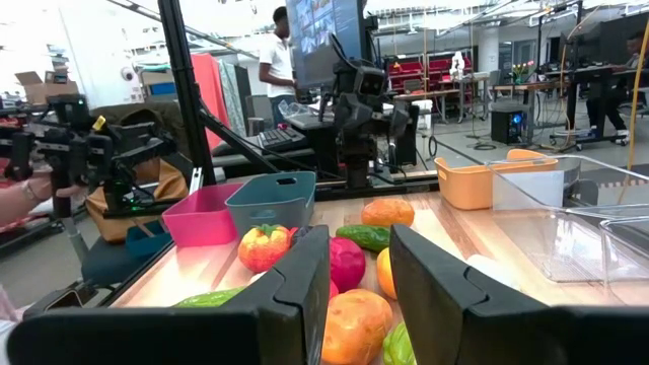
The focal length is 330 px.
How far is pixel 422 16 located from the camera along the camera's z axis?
4.86m

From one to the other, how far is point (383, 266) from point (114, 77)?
174.28 inches

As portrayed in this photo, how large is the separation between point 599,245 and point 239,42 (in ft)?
17.09

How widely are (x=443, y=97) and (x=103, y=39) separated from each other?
15.032 ft

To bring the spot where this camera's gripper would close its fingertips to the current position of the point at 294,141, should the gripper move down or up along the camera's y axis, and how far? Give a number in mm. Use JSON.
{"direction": "up", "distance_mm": 161}

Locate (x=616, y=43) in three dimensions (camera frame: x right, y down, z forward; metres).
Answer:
(3.293, -1.620, 3.731)

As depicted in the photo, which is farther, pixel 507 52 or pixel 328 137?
pixel 507 52

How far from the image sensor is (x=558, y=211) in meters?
0.35

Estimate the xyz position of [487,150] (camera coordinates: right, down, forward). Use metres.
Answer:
(2.142, -0.459, 4.413)

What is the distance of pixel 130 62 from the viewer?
3923mm

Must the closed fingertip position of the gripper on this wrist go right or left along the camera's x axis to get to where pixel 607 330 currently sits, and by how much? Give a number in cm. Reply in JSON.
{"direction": "right", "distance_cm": 1.9}

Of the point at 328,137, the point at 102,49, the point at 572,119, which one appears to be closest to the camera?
the point at 328,137

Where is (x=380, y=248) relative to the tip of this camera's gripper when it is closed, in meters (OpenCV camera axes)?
(0.068, 0.077, 0.381)

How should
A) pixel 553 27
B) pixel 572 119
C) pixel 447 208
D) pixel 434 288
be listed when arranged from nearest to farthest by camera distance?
1. pixel 434 288
2. pixel 447 208
3. pixel 572 119
4. pixel 553 27

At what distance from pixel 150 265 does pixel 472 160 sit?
12.956ft

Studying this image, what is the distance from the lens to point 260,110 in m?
5.08

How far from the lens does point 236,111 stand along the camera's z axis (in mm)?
4709

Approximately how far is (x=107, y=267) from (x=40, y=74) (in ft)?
9.17

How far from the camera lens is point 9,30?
10.090 feet

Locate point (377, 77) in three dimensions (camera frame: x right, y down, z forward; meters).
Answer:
(0.090, -0.195, 0.599)

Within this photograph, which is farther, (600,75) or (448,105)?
(448,105)

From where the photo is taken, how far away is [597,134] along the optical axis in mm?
4031

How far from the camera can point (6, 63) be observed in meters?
3.03

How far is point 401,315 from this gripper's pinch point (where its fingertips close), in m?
0.30

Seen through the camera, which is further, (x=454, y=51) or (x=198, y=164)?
(x=454, y=51)

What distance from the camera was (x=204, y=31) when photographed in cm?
465.8

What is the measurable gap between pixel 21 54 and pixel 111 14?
103.2cm
